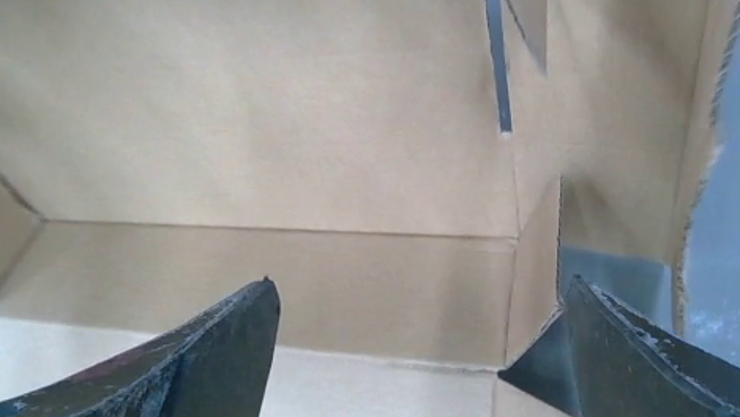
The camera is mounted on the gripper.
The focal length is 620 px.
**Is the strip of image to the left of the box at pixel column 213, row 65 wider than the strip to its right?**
no

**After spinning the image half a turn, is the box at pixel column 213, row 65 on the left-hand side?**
no

